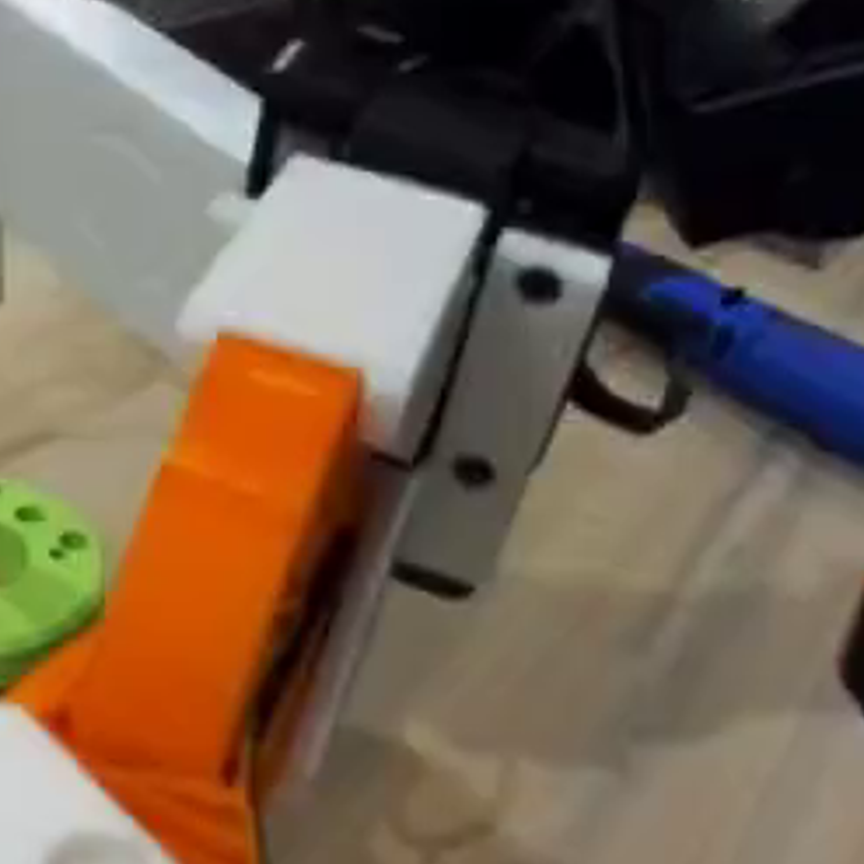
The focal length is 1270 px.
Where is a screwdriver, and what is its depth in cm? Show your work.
Location: (844, 393)
Edges: (777, 423), (819, 330)
Apparent span = sqrt((819 - 777)^2 + (423 - 330)^2) = 102 px
Physical span: about 4.5 cm
Distance from the camera = focal length * physical span / apparent span = 1270 * 4.5 / 102 = 56.0 cm
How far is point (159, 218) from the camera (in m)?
0.252
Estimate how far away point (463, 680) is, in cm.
42.7
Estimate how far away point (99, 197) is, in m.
0.263
